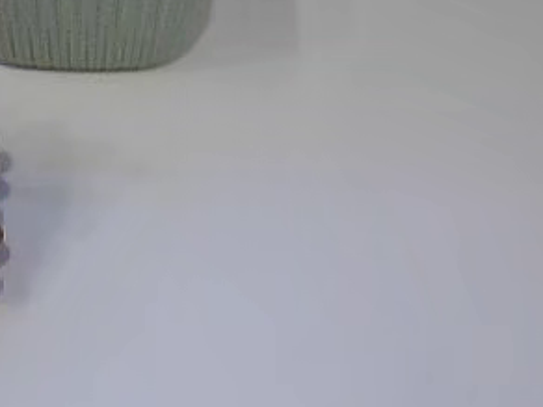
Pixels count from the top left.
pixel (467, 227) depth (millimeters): 482
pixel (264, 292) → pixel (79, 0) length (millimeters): 182
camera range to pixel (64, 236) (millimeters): 439
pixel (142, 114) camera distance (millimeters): 507
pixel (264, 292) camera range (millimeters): 434
